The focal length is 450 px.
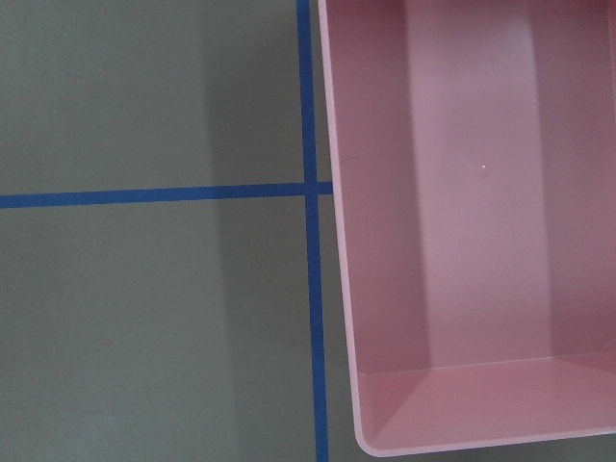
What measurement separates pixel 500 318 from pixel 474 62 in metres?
0.20

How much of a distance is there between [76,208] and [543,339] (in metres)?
0.38

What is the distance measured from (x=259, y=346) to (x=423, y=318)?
0.13 meters

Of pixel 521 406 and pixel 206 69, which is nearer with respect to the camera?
pixel 521 406

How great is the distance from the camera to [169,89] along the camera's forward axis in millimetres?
344

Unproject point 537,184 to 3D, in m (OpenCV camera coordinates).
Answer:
(0.178, -0.038, 0.347)

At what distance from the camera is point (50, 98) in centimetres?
34.3

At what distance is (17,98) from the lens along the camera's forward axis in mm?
342

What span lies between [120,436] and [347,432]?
0.18 meters

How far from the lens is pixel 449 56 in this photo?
1.125 ft

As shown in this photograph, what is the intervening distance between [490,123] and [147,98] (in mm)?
264

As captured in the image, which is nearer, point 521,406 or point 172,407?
point 521,406

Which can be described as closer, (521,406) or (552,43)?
(521,406)

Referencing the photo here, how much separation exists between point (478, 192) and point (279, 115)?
16.5 cm

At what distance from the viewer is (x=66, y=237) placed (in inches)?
13.63

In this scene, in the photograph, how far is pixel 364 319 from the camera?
0.35m

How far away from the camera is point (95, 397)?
35.0cm

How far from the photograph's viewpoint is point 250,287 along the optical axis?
349mm

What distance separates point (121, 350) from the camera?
0.35 meters

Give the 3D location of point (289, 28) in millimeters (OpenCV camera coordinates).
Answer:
(-15, -157, 343)

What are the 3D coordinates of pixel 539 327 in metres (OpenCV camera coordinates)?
(0.181, 0.074, 0.351)
